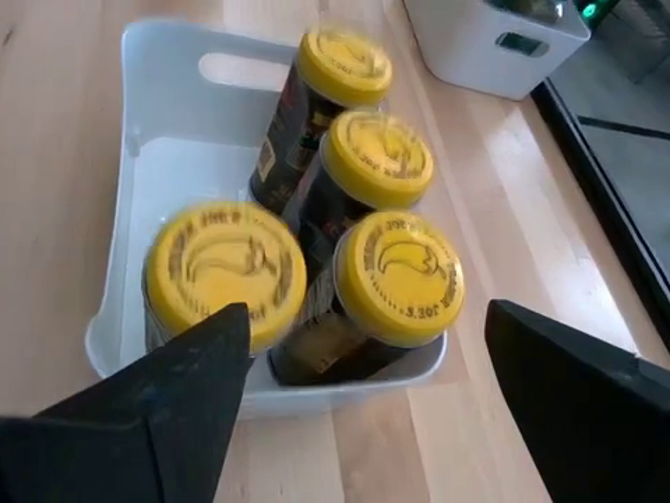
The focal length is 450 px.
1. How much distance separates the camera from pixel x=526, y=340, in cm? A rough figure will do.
9 cm
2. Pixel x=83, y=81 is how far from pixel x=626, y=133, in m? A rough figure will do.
2.83 m
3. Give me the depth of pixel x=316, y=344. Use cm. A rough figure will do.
19 cm
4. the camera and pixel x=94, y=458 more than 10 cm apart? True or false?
false
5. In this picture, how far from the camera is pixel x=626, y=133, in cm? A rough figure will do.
247 cm
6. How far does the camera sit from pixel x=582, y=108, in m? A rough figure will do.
2.46 m
